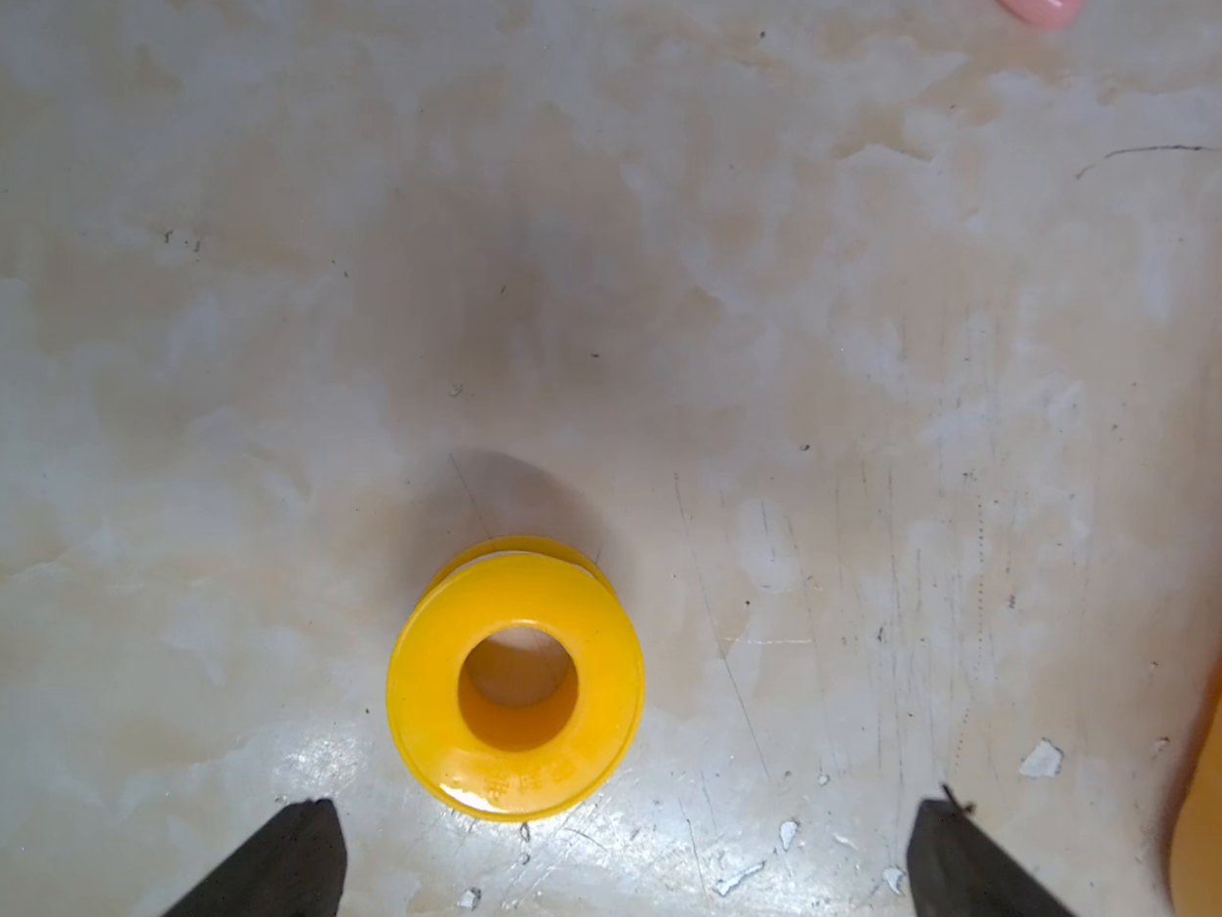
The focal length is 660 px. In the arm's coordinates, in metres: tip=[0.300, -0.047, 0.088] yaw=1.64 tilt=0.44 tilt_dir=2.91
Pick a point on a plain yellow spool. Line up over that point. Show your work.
Plain yellow spool: pixel (508, 762)
Spot straight below the gripper: (577, 704)
Offset right in the picture ≈ -0.016 m
Offset up in the picture ≈ -0.012 m
Picture right, in the arm's axes = (cos(yaw), sin(yaw)) = (cos(1.64), sin(1.64)) = (-0.069, 0.998)
Picture up, in the arm's axes = (-sin(yaw), cos(yaw)) = (-0.998, -0.069)
Move = offset right × picture right + offset up × picture up = -0.016 × (-0.069, 0.998) + (-0.012) × (-0.998, -0.069) = (0.013, -0.015) m
Goal = tip + move = (0.300, -0.047) + (0.013, -0.015) = (0.313, -0.062) m
Length of the move = √(0.013² + (-0.015)²) = 0.01985 m
Lined up before moving (within 0.02 m)? 0.01985 < 0.02, so yes
